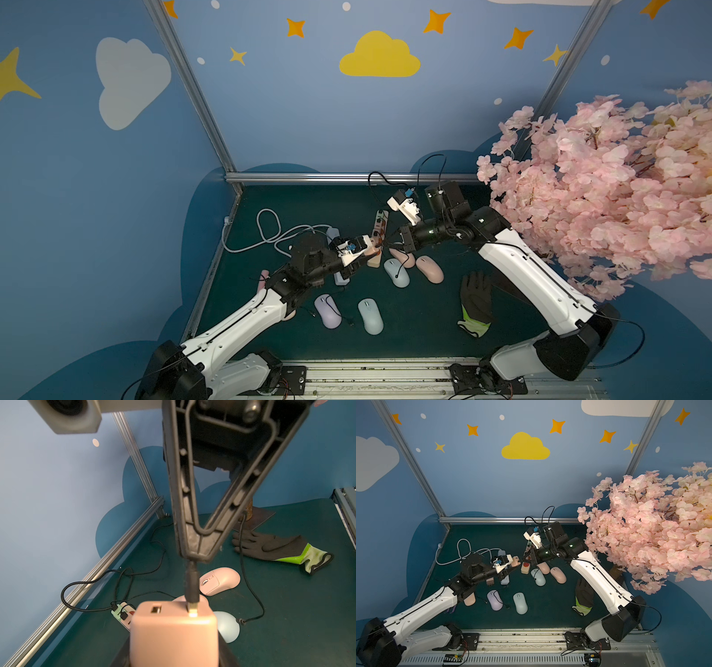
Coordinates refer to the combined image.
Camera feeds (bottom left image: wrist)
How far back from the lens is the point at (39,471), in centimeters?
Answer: 40.4 centimeters
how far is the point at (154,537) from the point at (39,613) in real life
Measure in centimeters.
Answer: 44.2 centimeters
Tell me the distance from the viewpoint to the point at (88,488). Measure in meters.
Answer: 0.513 meters
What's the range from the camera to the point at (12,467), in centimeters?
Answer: 36.2 centimeters
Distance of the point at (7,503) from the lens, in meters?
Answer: 0.350 meters
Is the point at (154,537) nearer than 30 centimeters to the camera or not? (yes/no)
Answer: No
